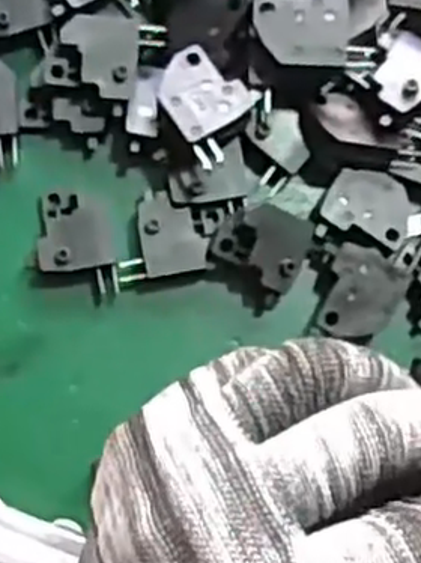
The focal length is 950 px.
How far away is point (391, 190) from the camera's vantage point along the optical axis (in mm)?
309

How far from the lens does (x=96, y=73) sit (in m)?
0.297

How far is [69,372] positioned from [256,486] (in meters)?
0.108

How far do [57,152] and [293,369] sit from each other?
127mm

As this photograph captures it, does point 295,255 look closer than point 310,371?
No

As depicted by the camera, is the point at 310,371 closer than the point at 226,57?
Yes

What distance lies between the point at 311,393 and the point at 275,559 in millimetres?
40

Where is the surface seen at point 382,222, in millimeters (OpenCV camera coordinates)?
(53, -18, 307)

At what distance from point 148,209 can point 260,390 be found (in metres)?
0.100

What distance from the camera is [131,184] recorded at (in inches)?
12.21

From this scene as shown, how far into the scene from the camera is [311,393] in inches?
8.68

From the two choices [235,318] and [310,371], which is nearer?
[310,371]

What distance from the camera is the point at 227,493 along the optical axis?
0.208 metres

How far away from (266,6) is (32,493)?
16.4cm

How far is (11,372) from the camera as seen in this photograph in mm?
298

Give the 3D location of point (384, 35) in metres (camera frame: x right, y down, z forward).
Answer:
(0.052, -0.075, 0.307)

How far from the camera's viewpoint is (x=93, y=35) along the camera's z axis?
11.68 inches

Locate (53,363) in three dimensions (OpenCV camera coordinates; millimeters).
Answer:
(-50, 26, 299)

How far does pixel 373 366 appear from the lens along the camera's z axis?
0.229 m

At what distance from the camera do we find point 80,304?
30.3 cm

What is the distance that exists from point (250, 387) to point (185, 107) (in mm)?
107
